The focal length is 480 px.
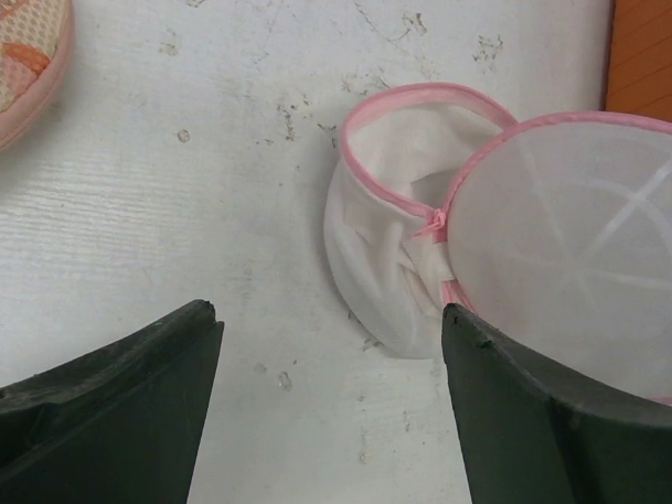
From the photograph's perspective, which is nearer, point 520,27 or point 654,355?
point 654,355

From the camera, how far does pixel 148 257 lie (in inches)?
9.49

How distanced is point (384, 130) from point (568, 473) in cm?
23.2

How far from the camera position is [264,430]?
26.3 centimetres

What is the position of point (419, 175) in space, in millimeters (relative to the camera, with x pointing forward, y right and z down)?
(290, 51, -46)

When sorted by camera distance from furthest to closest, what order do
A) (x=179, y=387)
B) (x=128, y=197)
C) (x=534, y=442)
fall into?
(x=128, y=197) > (x=179, y=387) > (x=534, y=442)

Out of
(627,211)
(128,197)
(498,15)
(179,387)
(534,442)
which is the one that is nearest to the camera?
(534,442)

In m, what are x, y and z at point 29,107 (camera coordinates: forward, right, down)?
(0.184, -0.118, -0.055)

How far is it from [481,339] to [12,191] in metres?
0.21

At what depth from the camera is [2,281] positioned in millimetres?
212

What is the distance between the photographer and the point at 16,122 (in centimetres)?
18.1

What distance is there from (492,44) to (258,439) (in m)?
0.33

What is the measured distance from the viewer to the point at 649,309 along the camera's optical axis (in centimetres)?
21.7

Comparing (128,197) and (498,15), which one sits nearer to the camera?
(128,197)

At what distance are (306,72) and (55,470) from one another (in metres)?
0.26

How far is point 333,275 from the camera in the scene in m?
0.27

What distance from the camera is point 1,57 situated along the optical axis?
0.17m

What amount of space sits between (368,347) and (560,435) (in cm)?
23.5

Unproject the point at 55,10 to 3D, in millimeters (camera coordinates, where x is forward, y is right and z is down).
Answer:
(191, -112, -96)

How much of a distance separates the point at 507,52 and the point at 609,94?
11.6 cm

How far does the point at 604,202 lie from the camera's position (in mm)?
220

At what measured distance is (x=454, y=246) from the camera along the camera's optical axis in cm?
26.5

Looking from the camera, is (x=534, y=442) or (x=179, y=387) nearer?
(x=534, y=442)
